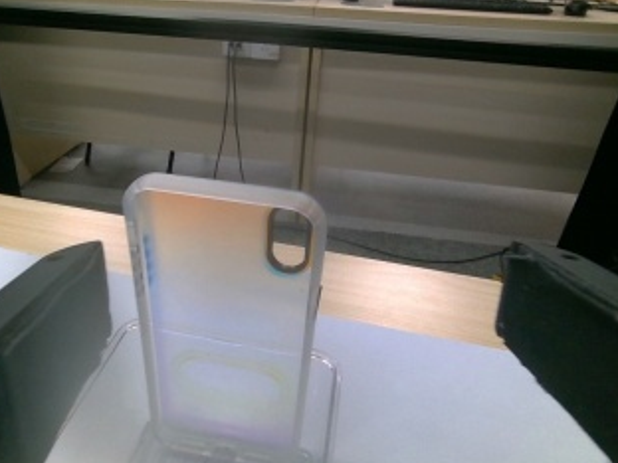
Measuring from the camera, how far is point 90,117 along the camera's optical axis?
4.726 ft

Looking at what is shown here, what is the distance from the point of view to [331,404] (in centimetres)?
24.7

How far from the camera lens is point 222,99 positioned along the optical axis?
4.444 feet

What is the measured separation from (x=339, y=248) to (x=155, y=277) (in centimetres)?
140.6

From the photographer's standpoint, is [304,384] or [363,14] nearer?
[304,384]

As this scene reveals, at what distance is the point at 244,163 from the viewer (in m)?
1.49

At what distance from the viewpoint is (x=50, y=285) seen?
6.9 centimetres

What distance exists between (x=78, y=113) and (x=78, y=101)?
0.148 feet

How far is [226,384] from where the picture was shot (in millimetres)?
199

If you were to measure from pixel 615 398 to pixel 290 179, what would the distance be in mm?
1524

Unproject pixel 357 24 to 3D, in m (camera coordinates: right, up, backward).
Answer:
(0.100, 0.437, -0.920)

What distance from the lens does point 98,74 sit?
134.8 centimetres

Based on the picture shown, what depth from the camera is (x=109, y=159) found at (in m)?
1.98

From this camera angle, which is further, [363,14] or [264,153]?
[264,153]

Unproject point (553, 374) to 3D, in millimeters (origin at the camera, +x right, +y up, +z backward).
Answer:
(45, -27, -85)

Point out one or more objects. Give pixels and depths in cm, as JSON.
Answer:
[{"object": "translucent phone case", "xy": [228, 311], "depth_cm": 17.5}]

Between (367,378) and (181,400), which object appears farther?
(367,378)

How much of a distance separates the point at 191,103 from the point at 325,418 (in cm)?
130.7
